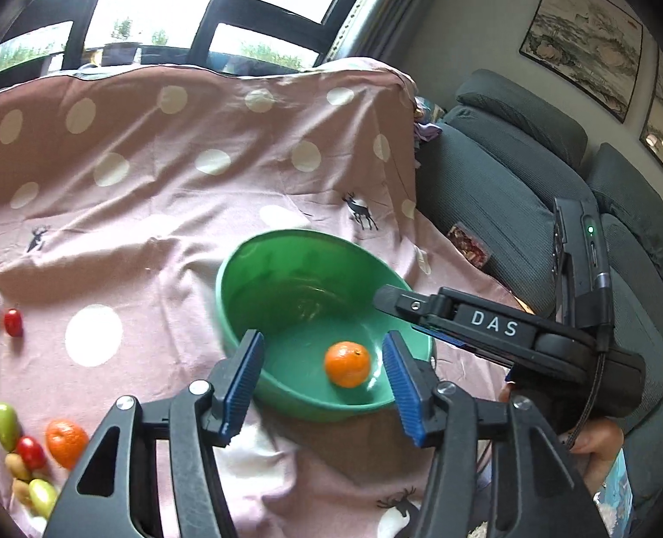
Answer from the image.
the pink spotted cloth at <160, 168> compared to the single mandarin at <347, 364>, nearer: The single mandarin.
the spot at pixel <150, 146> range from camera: 36 centimeters.
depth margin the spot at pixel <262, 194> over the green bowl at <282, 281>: 15 centimeters.
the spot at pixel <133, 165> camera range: 33 centimeters.
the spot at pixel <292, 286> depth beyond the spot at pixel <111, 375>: 16 centimeters.
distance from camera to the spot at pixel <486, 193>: 64 centimeters.
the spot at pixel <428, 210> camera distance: 68 centimeters.
